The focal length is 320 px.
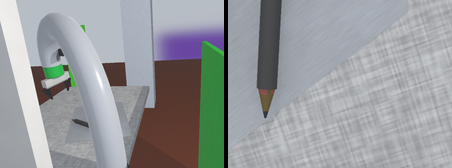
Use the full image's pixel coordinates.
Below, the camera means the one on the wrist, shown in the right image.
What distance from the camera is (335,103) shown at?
294 mm

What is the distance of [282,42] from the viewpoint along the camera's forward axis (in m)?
0.281

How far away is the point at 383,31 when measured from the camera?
289 mm

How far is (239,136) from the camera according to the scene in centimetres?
29.0

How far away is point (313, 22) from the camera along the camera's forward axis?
0.281 meters

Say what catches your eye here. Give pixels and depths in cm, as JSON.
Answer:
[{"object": "marker", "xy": [269, 39], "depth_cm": 26.2}]

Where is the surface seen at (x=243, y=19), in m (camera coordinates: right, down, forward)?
(-0.087, -0.058, 0.275)

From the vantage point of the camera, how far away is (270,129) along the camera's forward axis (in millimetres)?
292

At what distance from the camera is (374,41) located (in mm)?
289

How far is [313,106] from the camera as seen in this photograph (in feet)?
0.959

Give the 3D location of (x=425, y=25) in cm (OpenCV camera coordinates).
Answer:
(7.5, -5.2, 29.1)
